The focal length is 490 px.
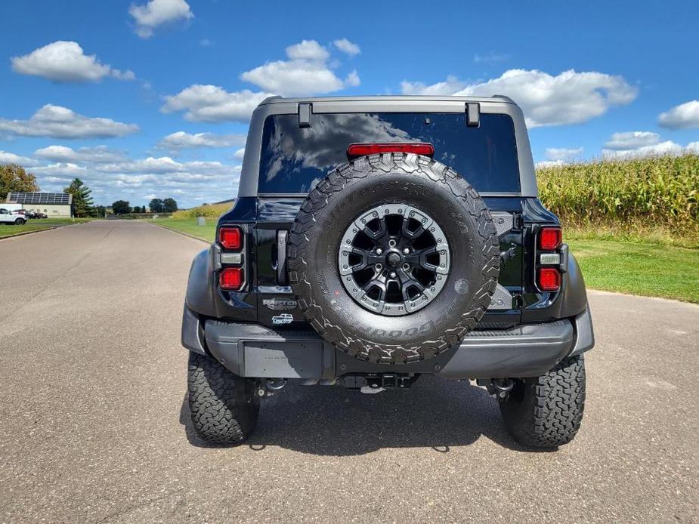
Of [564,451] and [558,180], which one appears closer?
[564,451]

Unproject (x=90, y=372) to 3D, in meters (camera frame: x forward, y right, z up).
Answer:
(4.36, -2.32, -0.99)

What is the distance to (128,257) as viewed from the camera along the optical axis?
14859 millimetres

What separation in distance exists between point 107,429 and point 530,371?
268 cm

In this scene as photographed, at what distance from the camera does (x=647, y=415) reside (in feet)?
11.3

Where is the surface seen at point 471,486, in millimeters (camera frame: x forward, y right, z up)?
(2541, 633, -1170)

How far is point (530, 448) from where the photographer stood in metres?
3.00

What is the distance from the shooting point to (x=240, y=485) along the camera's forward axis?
255cm

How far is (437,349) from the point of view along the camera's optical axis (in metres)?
2.29

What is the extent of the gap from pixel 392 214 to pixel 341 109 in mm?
927

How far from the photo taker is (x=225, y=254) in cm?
258

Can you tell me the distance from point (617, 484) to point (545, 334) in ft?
2.87

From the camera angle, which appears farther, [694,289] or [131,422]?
[694,289]

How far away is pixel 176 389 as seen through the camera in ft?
13.0

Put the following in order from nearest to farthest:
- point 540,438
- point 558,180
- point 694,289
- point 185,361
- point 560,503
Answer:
point 560,503 < point 540,438 < point 185,361 < point 694,289 < point 558,180

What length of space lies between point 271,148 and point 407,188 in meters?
1.02

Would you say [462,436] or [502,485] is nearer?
[502,485]

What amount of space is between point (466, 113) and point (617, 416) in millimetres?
2369

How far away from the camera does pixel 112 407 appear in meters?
3.60

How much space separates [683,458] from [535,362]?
3.93ft

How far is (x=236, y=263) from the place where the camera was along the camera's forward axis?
2564 millimetres

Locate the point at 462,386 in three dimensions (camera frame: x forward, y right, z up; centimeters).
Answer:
(412, 96, -105)

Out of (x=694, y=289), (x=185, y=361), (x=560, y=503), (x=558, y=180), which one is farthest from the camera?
(x=558, y=180)
